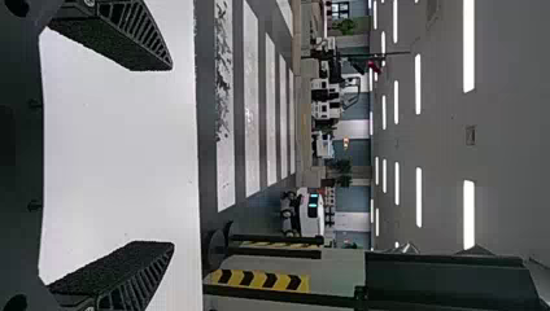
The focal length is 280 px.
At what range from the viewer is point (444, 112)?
4511 millimetres

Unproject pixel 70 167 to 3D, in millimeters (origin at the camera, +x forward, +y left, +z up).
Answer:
(319, 239, -15)

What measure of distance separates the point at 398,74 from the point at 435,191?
411.9 cm

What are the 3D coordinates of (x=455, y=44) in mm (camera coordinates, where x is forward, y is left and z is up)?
(4068, -2571, 1600)

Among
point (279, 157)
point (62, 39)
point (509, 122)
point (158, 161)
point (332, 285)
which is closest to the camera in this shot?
point (62, 39)

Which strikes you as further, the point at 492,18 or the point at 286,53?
the point at 286,53

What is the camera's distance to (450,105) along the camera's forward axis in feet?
13.872

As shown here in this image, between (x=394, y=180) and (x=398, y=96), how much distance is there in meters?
2.511

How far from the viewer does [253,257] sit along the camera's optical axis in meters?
2.549

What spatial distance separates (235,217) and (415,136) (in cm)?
493.4

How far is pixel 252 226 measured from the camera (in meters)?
3.358

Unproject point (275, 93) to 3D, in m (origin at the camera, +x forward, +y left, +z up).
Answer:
(4.632, 0.062, 0.993)

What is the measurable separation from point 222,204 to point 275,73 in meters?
2.792

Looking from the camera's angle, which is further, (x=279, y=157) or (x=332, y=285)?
(x=279, y=157)

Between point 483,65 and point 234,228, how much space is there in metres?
3.375

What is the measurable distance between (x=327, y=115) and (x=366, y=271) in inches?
319.39

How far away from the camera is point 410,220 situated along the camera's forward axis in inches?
261.58

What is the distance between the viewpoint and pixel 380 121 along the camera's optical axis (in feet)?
36.394

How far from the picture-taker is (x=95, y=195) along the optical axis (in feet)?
1.151

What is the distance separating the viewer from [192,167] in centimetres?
58.4

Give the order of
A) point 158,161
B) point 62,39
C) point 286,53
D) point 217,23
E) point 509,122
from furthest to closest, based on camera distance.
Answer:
1. point 286,53
2. point 509,122
3. point 217,23
4. point 158,161
5. point 62,39

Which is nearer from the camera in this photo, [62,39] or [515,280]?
[62,39]

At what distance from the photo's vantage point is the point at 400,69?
7.581 meters
